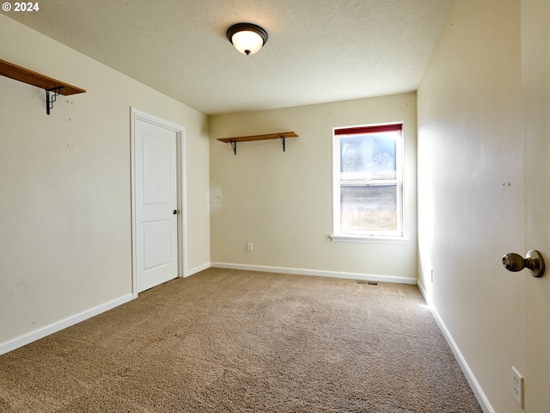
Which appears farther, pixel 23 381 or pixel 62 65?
pixel 62 65

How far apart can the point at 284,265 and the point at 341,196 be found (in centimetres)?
130

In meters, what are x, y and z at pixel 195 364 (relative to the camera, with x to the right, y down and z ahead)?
(-0.53, 1.04, 1.81)

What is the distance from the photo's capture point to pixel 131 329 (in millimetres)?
2305

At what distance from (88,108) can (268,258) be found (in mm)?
2820

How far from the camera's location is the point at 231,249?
430cm

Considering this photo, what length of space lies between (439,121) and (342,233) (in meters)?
1.95

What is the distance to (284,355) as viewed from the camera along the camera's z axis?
1.91m

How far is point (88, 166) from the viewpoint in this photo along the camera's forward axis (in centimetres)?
257

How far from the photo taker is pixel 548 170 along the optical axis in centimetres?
64

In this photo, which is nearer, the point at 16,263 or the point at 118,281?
the point at 16,263

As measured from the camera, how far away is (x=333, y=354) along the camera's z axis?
191 cm

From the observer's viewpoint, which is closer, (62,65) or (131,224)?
(62,65)

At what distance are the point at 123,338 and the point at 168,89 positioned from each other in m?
2.73

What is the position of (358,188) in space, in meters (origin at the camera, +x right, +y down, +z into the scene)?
(1.15, -0.24, 3.76)

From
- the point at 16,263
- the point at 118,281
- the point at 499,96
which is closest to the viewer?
the point at 499,96

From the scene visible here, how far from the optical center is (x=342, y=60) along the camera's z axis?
8.65 feet

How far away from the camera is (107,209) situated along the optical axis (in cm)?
276

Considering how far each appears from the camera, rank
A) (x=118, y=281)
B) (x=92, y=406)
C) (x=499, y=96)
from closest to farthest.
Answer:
1. (x=499, y=96)
2. (x=92, y=406)
3. (x=118, y=281)

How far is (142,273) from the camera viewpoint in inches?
127

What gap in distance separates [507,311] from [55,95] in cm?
332

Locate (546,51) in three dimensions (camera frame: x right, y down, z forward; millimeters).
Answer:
(630, -360, 636)

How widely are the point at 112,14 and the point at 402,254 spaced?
3.78m
